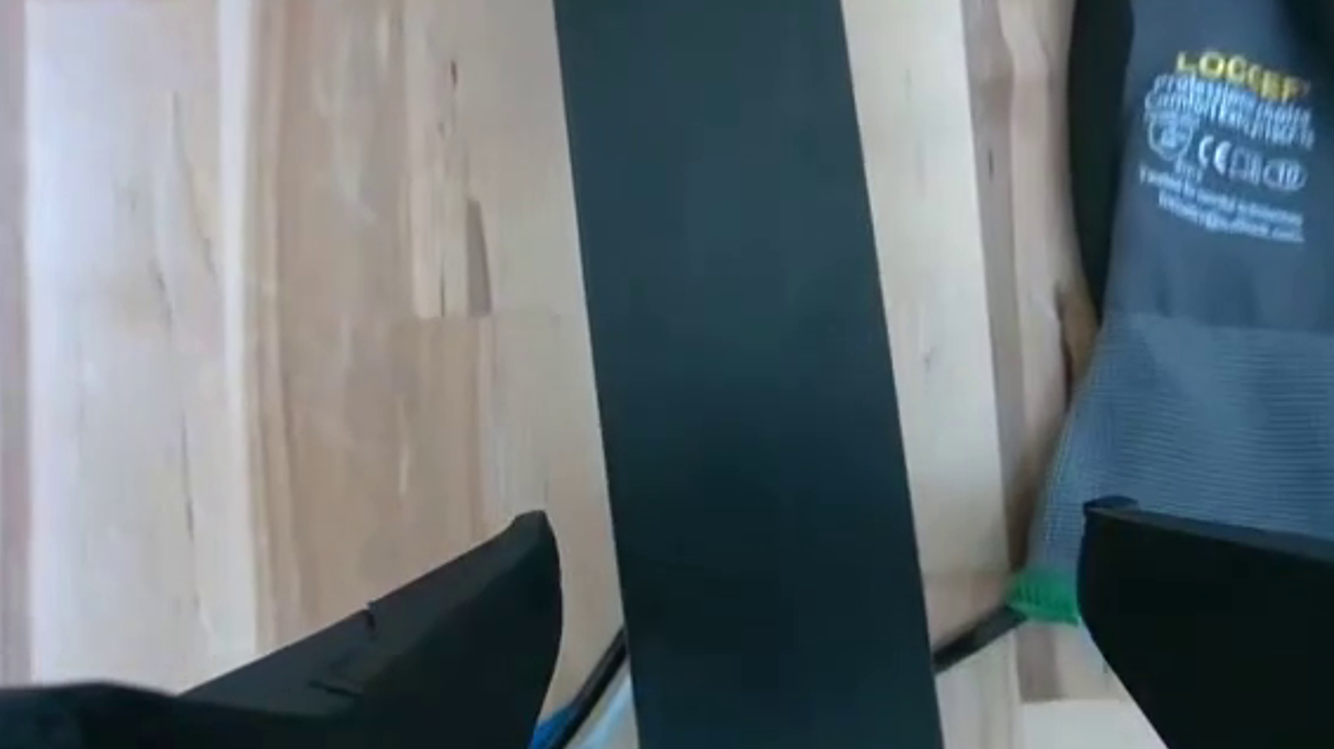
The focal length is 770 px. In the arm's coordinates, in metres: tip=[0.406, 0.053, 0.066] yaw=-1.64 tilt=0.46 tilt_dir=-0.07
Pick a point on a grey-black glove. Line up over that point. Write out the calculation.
Grey-black glove: pixel (1250, 327)
Spot straight below the gripper: (789, 517)
Error right in the image ≈ 0.101 m
Error up in the image ≈ 0.042 m
Image right, in the arm's axes = (cos(yaw), sin(yaw)) = (cos(-1.64), sin(-1.64)) = (-0.069, -0.998)
Image up, in the arm's axes = (-sin(yaw), cos(yaw)) = (0.998, -0.069)
Move = error right × image right + error up × image up = 0.101 × (-0.069, -0.998) + 0.042 × (0.998, -0.069) = (0.035, -0.104) m
Goal = tip + move = (0.406, 0.053) + (0.035, -0.104) = (0.441, -0.051) m
Length of the move = √(0.035² + (-0.104)²) = 0.110 m
Lined up before the move (within 0.02 m)? 0.110 ≥ 0.02, so no
